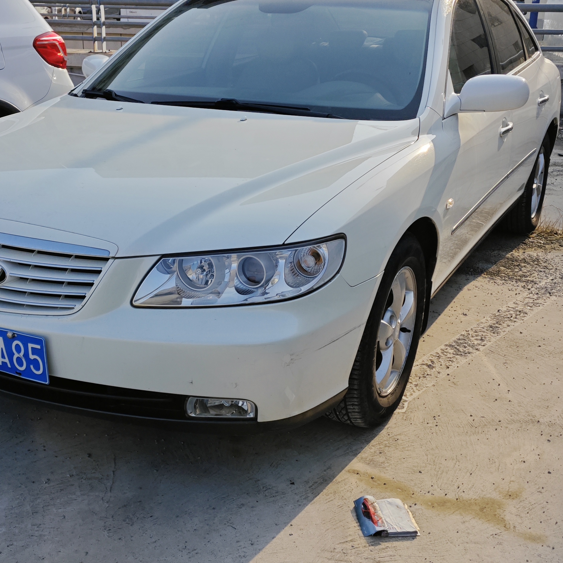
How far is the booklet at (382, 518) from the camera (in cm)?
231.9
